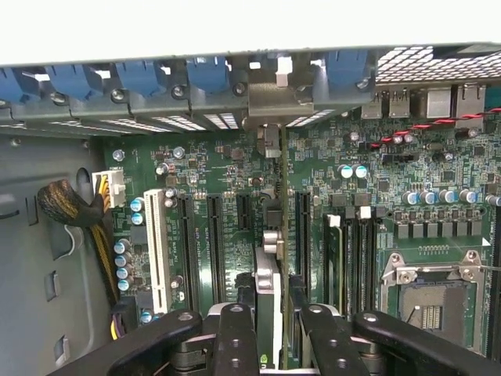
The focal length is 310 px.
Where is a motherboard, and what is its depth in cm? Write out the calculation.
Location: (388, 219)
Edge pixels: (115, 251), (495, 228)
Size in the image = sqrt((495 - 115)^2 + (251 - 228)^2) = 381 px
Actual size ≈ 27.1 cm
Depth = focal length * actual size / size in the image = 310 * 27.1 / 381 = 22.0 cm
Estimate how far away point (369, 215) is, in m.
0.20
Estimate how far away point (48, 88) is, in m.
0.10
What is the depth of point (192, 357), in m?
0.10
